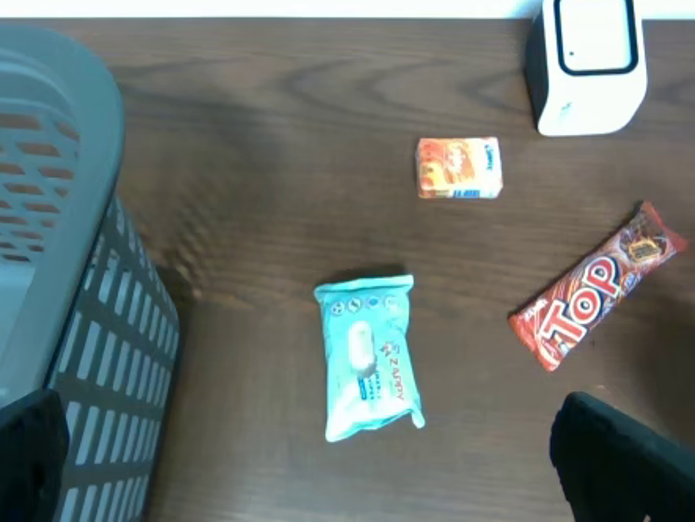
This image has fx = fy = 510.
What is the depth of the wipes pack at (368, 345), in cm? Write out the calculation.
Real size ≈ 12.1 cm
Endpoints: (363, 278), (375, 429)
Size in pixels = √((375 − 363)² + (429 − 278)²) = 151 px
Distance from the camera = focal length × real size / size in pixels = 510 × 12.1 / 151 = 40.9 cm
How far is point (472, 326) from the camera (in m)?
0.442
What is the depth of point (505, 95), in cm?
53.7
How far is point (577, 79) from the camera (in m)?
0.463
